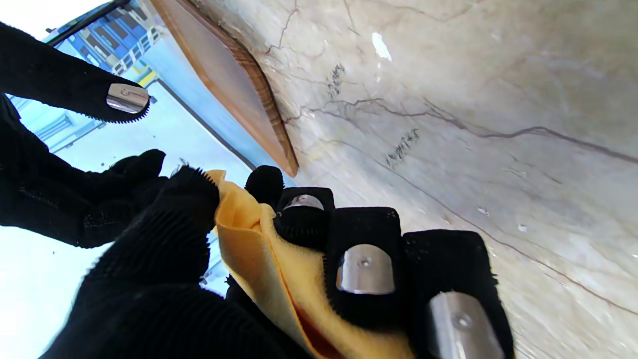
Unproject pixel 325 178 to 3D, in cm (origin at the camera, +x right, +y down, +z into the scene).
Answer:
(1.6, -1.2, 31.9)

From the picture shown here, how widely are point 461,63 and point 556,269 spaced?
0.312ft

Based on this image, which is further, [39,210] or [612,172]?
[39,210]

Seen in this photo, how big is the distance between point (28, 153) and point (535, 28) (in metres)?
0.216

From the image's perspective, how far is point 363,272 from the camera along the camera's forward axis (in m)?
0.062

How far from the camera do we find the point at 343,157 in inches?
8.89

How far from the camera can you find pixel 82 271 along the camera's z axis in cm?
48.5

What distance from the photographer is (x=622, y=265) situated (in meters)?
0.086

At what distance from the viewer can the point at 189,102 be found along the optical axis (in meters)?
0.715

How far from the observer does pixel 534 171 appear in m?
0.091

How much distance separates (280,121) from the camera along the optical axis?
11.98 inches

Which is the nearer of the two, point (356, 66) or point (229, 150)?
point (356, 66)

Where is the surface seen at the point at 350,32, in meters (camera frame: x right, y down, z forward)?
(0.017, -0.069, 0.119)

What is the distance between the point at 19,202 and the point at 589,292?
256 mm

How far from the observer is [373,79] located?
12.9 centimetres

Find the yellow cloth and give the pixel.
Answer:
(279,279)

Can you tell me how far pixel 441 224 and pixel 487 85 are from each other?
0.101 metres

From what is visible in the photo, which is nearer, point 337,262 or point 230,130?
point 337,262
